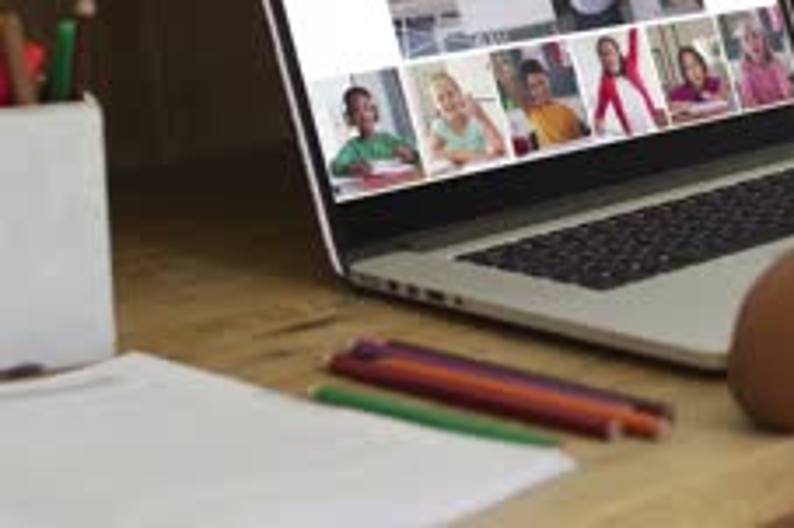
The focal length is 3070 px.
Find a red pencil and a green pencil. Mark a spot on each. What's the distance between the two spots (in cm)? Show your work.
Red pencil: at (522, 393), depth: about 138.0 cm
Green pencil: at (428, 414), depth: about 135.6 cm
Offset across the image: about 4.0 cm
Depth offset = 138.0 - 135.6 = 2.4 cm
Distance = sqrt(offset across the image^2 + depth offset^2) = sqrt(4.0^2 + 2.4^2) = 4.7 cm
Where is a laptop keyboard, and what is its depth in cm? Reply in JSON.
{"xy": [708, 225], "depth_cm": 167.7}
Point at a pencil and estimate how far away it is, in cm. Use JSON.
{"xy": [522, 375], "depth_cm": 140.7}
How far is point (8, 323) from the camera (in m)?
1.416
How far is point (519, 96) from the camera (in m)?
1.732
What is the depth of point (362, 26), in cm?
164.8
